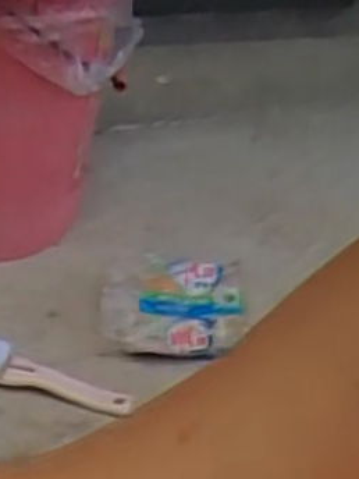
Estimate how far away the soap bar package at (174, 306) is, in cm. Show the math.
Opposite edges: (100, 307), (246, 307)
Physical size ≈ 15.5 cm
Size in the image = 246 - 100 = 146 px
Focal length ≈ 890 px
Distance from the camera = focal length * physical size / size in the image = 890 * 15.5 / 146 = 94.5 cm
